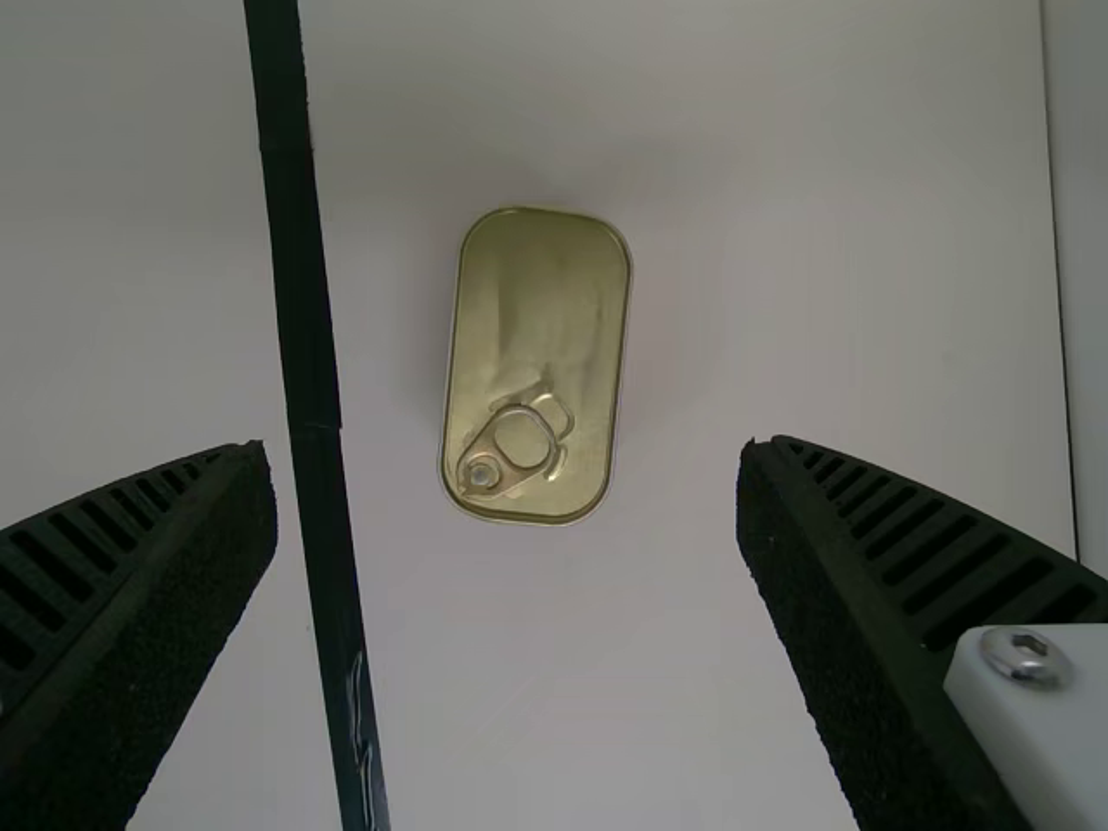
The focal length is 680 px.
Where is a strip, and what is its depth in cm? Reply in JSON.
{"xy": [309, 331], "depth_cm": 25.7}
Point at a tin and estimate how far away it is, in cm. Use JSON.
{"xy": [539, 310], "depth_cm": 21.8}
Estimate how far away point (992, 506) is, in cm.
28.6
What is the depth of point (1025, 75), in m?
0.282
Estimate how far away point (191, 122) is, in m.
0.251
